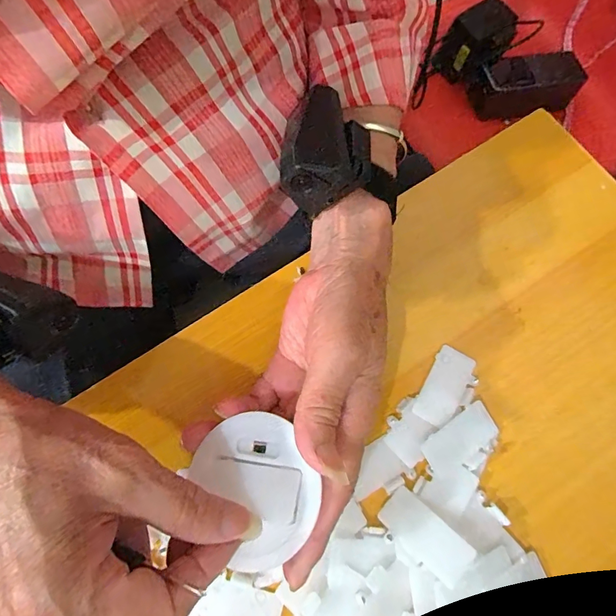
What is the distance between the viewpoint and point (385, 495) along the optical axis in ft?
0.772

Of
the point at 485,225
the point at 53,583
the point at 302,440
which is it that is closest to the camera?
the point at 53,583

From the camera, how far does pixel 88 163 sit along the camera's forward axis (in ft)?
0.713

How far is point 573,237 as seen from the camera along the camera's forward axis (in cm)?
28.9

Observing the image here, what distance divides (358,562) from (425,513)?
43 millimetres

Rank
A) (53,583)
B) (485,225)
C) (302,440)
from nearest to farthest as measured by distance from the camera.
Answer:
1. (53,583)
2. (302,440)
3. (485,225)

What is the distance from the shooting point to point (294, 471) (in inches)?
7.64

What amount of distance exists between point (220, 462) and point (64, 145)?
0.576 feet

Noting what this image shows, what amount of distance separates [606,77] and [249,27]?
54.0cm

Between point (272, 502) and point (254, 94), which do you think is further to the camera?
point (254, 94)

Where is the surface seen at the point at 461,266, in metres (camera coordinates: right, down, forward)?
(0.102, -0.027, 0.279)

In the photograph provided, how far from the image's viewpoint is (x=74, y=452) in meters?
0.158

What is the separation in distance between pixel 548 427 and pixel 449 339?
79mm

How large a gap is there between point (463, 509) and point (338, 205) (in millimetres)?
184

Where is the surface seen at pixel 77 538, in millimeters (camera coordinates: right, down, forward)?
(-79, 79, 144)

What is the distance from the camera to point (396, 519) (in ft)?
0.744

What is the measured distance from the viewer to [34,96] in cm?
15.1

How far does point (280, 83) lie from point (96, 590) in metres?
0.265

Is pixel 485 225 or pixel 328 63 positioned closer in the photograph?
pixel 328 63

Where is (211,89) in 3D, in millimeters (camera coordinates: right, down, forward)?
(-52, -118, 226)

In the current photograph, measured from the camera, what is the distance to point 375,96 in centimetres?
24.9

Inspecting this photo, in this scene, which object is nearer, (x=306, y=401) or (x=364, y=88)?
(x=306, y=401)

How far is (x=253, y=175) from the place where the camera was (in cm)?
26.4
